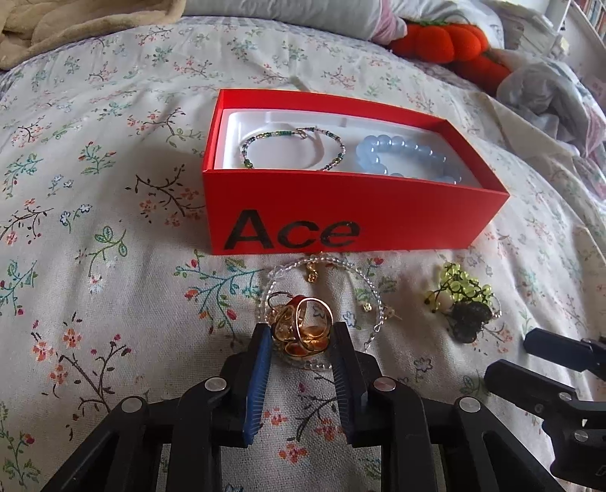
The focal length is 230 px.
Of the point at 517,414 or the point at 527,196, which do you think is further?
the point at 527,196

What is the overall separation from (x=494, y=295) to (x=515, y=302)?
2.9 cm

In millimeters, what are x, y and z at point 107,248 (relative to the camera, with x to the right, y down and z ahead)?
(-109, -4, 127)

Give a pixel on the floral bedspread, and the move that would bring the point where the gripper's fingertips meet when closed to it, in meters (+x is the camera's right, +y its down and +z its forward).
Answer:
(94, 265), offset (-0.112, -0.029, -0.011)

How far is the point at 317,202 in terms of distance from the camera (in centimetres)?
12.7

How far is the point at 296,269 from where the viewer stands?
15.3cm

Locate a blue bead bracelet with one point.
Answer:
(409,157)

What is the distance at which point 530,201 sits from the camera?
0.282 metres

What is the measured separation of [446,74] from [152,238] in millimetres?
812

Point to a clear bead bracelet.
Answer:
(373,298)

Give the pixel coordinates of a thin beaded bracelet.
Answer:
(291, 150)

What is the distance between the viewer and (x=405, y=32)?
588 millimetres

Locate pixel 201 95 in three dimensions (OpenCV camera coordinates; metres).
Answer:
(-0.107, -0.167, 0.242)

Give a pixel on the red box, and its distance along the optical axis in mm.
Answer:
(341, 215), 137 mm

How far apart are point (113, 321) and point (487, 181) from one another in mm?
239

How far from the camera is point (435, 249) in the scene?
17.7 centimetres

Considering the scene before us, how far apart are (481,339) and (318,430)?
0.365 ft

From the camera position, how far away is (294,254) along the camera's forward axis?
0.518ft

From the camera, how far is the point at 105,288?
4.60 inches

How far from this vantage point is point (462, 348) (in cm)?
13.2

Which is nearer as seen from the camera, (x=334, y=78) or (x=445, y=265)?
(x=445, y=265)
